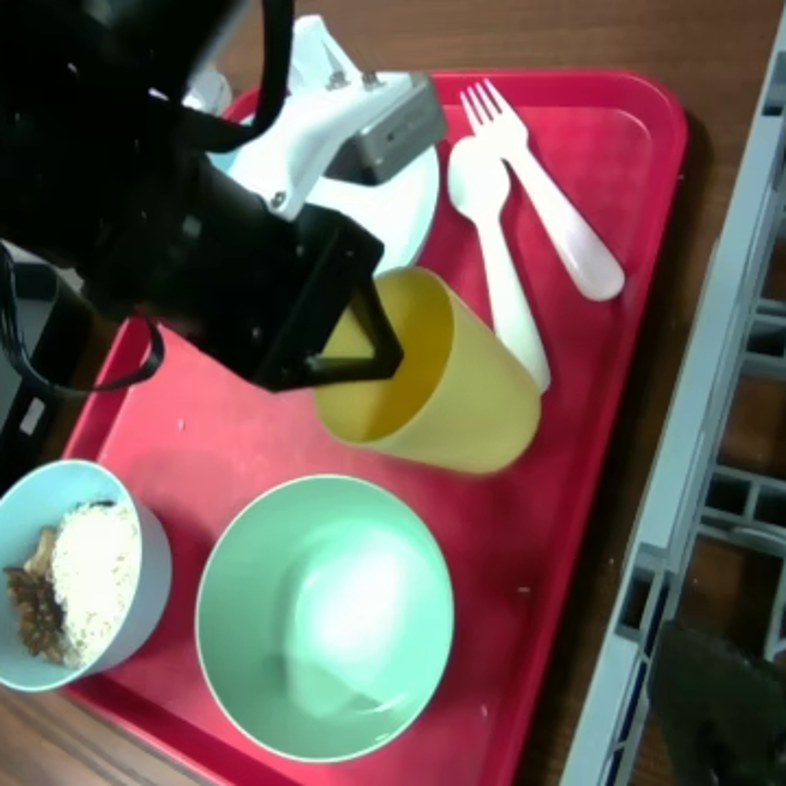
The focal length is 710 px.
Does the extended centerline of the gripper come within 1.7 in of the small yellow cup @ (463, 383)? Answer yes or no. No
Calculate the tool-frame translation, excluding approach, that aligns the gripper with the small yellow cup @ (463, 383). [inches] 2.2 in right, then 1.5 in down
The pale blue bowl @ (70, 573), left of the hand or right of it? Left
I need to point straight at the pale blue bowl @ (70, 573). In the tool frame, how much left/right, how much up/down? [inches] 5.5 in left, then 7.4 in down
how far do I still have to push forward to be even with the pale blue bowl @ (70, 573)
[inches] About 9.7 in
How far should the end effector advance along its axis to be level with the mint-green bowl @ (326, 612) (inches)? About 7.9 in
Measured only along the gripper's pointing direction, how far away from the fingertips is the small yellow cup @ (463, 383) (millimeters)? About 174 mm
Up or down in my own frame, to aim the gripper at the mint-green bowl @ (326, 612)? Down
